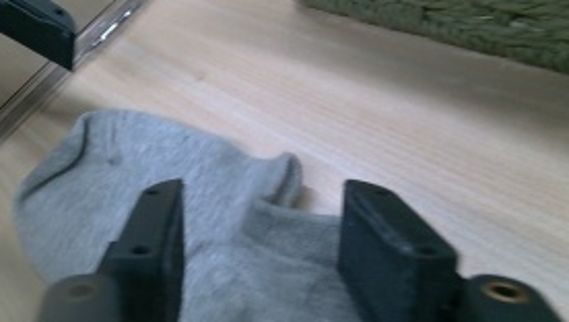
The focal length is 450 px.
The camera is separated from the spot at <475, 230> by 0.13 m.
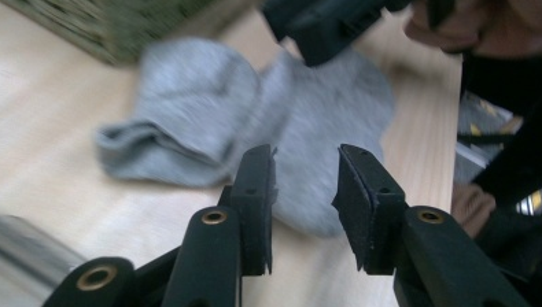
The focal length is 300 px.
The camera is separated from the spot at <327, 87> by 0.19 m.
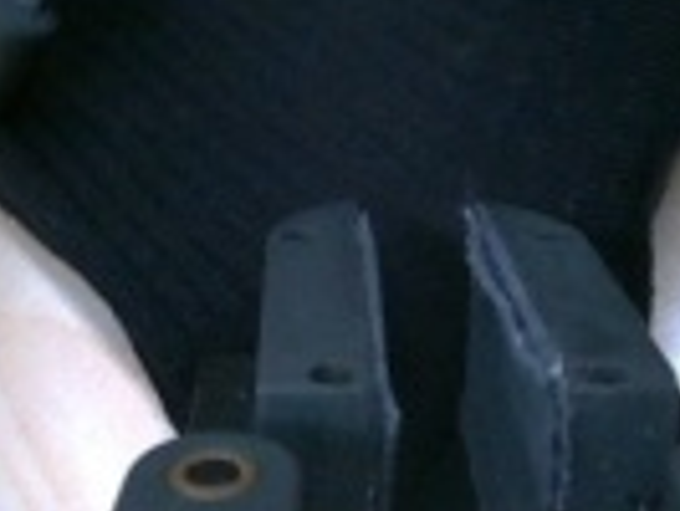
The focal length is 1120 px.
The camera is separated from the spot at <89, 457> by 0.13 m.
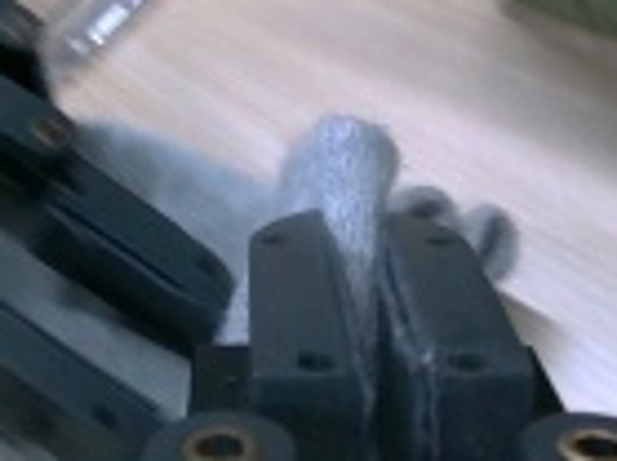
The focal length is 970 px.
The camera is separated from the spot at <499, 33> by 0.20 m.
